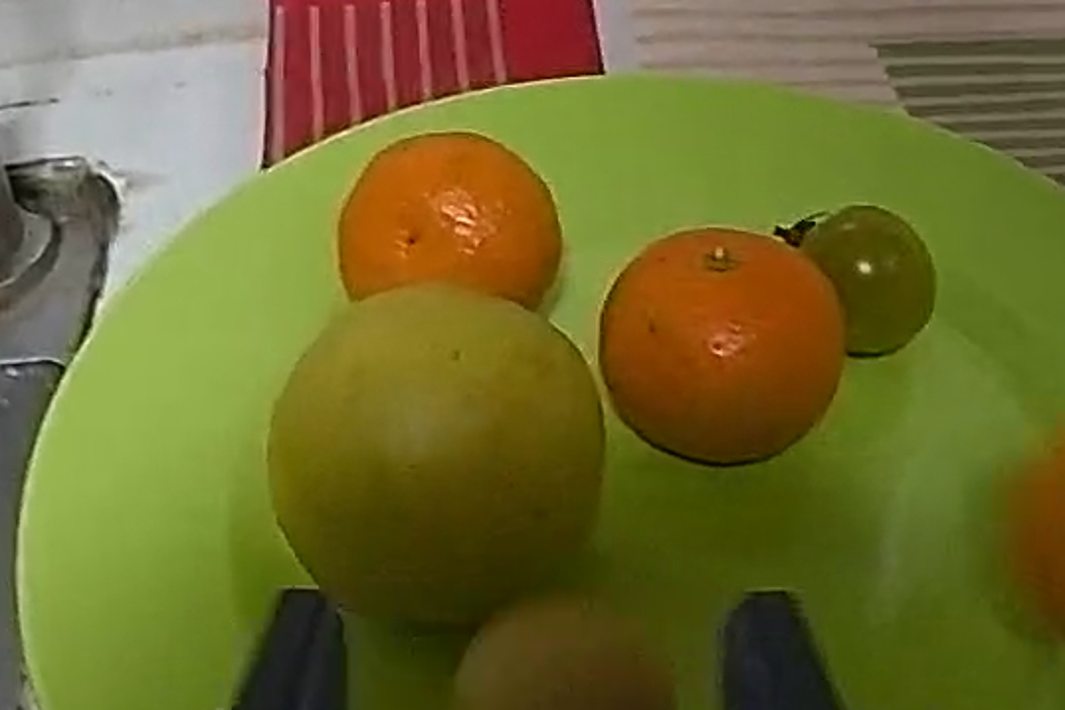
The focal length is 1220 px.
Horizontally in the camera view, the space between the yellowish-green fruit near x=432, y=449 and the green lime-like fruit near x=871, y=252 lies on which side of the yellowish-green fruit near x=432, y=449, left or right?
Right
If the green lime-like fruit near x=871, y=252 and the yellowish-green fruit near x=432, y=449 swapped places, which one would move leftward in the picture, the green lime-like fruit near x=871, y=252 or the yellowish-green fruit near x=432, y=449?
The green lime-like fruit
